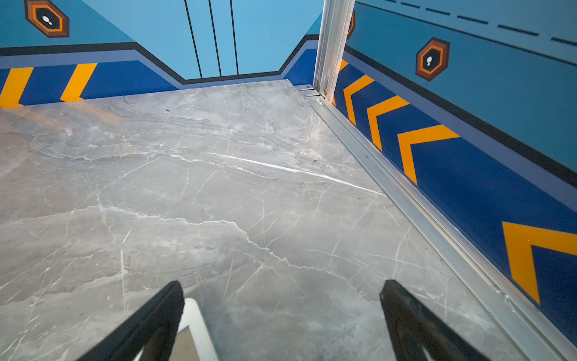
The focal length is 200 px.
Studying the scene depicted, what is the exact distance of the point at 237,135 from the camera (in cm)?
30.7

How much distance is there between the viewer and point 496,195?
22.6cm

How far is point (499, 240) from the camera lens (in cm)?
23.0

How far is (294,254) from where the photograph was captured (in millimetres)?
188

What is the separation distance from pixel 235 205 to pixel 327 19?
393mm

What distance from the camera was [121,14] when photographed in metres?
0.31

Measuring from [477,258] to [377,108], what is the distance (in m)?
0.25

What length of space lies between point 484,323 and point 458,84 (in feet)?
0.76

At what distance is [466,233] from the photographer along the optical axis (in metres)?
0.26

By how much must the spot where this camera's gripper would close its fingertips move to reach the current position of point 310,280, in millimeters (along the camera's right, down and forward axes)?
(26, 35, 80)

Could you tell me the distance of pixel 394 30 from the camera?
0.30 meters

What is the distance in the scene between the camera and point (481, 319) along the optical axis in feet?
0.53

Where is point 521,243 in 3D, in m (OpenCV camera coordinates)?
(0.254, 0.068, 0.214)

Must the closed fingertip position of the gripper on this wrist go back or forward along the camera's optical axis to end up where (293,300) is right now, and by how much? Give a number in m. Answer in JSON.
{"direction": "forward", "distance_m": 0.069}

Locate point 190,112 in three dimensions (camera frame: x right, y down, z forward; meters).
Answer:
(-0.153, -0.097, 0.342)

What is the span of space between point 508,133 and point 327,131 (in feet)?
0.66

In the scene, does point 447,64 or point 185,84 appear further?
point 185,84

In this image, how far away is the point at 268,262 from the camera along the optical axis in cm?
18.3

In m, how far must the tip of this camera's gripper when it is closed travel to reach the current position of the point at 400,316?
0.05

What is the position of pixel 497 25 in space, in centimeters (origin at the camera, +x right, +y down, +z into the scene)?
(21.5, -13.9, 20.1)

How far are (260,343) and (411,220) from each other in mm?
187

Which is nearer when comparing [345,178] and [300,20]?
[345,178]

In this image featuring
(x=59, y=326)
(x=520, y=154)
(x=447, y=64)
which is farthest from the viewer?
(x=447, y=64)

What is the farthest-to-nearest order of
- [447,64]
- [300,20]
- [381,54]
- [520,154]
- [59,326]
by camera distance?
[300,20] > [381,54] > [447,64] > [520,154] > [59,326]

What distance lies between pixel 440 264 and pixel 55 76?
0.58 meters

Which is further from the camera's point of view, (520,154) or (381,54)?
(381,54)

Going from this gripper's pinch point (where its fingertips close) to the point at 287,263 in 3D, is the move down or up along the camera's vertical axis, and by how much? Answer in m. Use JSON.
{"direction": "down", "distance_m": 0.025}
